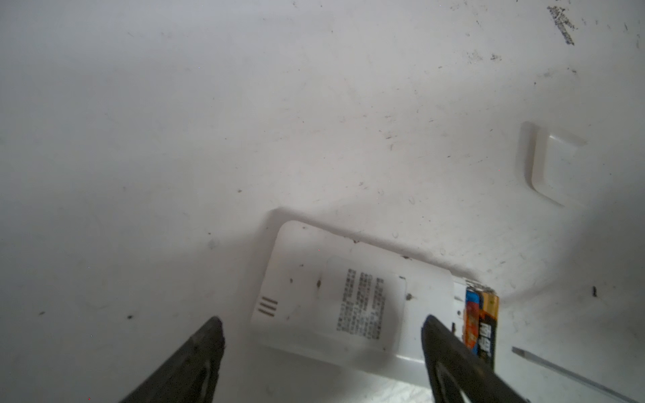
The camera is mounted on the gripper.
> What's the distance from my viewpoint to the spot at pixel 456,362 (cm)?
The camera is 7.2cm from the spot at pixel 456,362.
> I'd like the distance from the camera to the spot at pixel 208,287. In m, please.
About 0.113m from the camera.
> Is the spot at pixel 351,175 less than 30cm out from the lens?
yes
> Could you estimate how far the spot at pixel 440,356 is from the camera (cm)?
Maybe 8.1cm.
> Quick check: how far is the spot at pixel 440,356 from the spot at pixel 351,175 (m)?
~0.090m
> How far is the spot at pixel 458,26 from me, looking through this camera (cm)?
Somewhere near 19.4cm.
